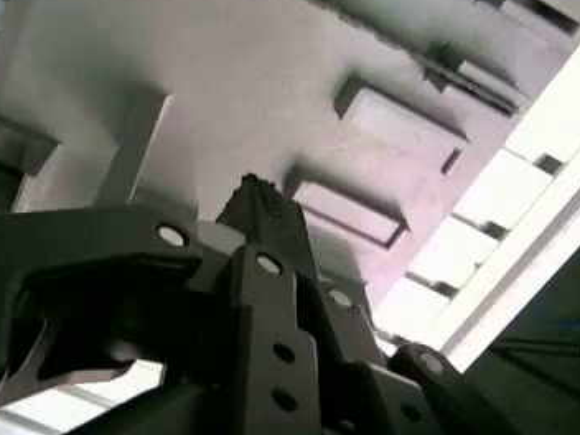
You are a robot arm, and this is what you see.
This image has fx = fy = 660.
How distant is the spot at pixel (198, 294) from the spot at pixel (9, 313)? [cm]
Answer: 4.3 cm
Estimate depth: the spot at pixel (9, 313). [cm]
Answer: 7.9 cm
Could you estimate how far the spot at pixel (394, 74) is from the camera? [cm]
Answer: 28.5 cm
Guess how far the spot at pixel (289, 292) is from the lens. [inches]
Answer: 4.7 in
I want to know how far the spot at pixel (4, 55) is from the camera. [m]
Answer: 0.269 m
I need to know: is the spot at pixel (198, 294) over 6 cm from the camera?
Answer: Yes
